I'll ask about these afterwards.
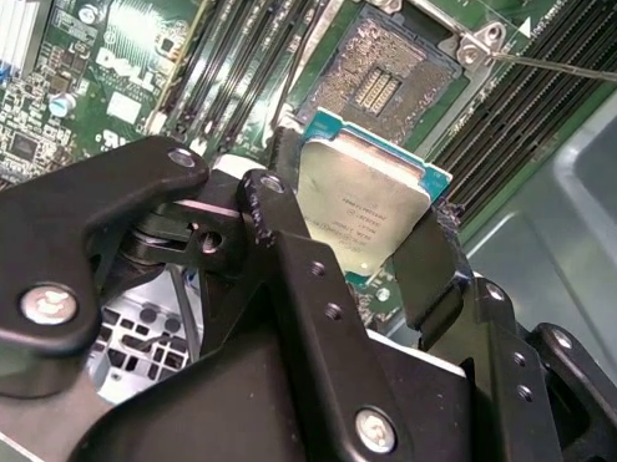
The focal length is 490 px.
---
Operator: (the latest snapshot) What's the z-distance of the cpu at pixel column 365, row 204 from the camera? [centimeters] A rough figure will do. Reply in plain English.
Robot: That's 15 cm.
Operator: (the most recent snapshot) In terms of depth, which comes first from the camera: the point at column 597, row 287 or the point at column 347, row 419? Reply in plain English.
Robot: The point at column 347, row 419 sits closer.
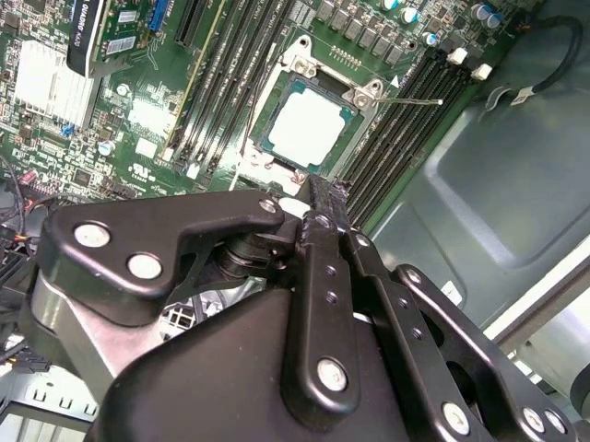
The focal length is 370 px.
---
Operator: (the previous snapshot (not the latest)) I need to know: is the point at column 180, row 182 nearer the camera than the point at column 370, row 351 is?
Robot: nope
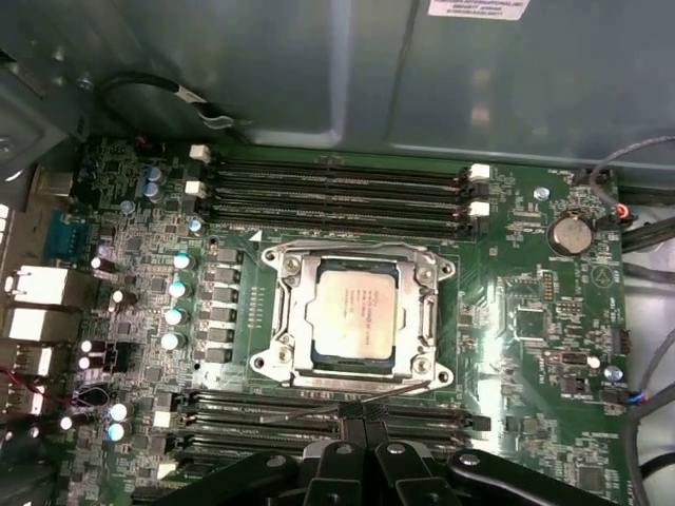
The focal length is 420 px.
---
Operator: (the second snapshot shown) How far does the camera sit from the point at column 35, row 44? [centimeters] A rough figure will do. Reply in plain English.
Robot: Approximately 22 cm.
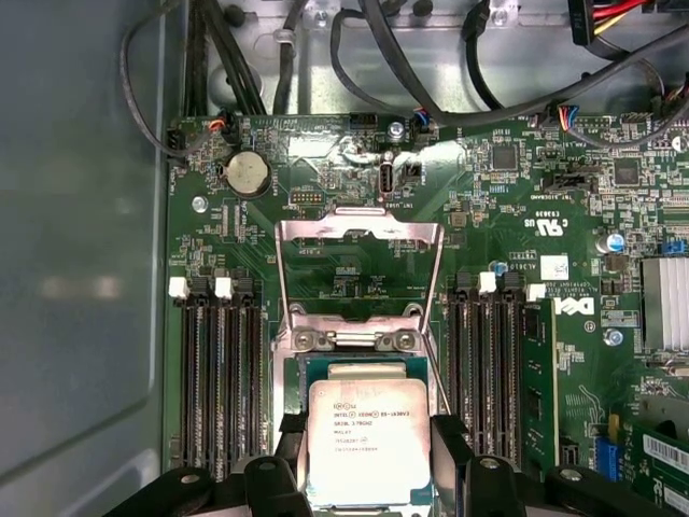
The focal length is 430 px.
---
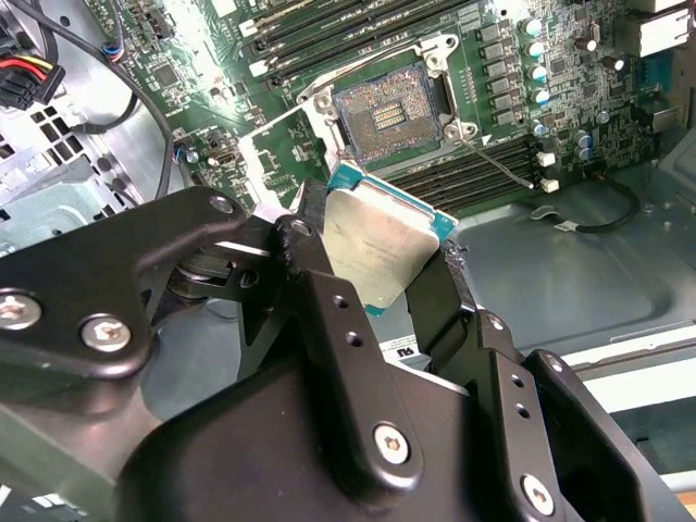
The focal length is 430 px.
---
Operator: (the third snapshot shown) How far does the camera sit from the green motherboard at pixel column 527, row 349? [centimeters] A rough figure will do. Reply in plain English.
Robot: Maybe 22 cm.
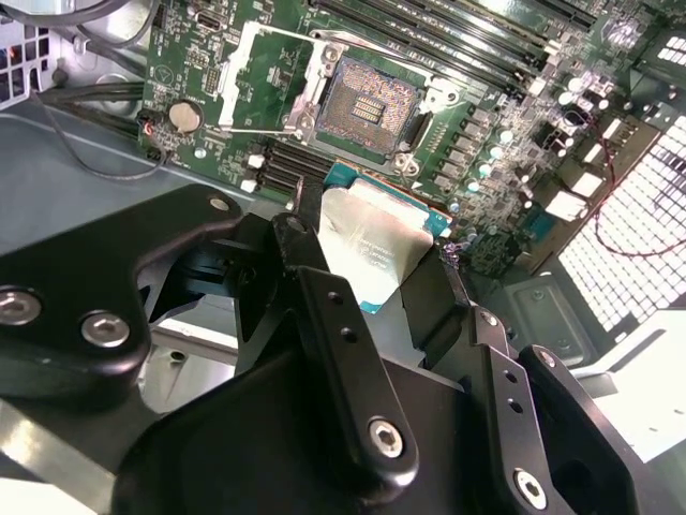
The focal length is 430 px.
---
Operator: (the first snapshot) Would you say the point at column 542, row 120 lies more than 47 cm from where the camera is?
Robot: nope
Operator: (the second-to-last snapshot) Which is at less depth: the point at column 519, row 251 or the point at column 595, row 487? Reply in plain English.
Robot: Going with the point at column 595, row 487.
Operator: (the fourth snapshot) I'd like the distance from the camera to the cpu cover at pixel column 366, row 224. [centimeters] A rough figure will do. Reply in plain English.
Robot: Close to 15 cm.
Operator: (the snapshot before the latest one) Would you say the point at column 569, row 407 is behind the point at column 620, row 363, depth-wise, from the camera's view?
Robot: nope
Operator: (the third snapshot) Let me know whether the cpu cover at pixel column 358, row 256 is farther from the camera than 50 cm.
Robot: nope
